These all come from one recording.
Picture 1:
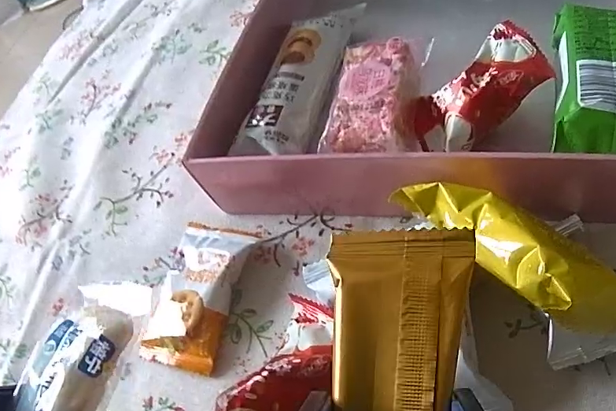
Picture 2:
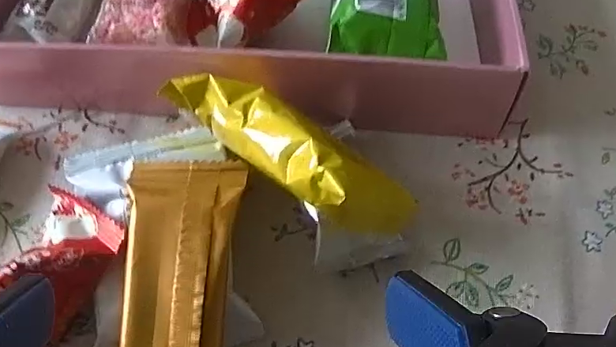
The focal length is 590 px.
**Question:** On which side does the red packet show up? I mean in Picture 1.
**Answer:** Right.

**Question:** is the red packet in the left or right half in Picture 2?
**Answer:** Left.

